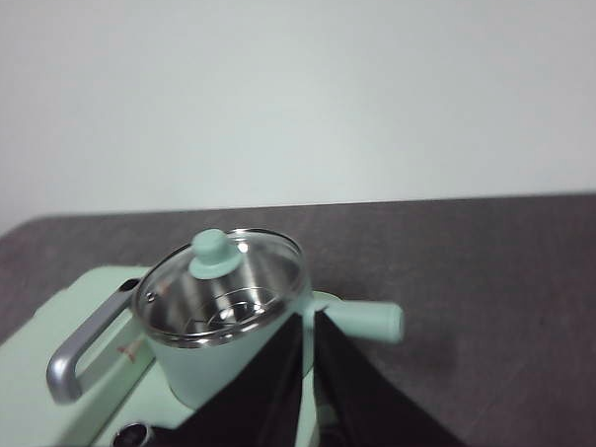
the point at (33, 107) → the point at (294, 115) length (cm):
53.3
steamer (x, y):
(230, 355)
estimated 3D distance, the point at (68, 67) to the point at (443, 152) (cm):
67.8
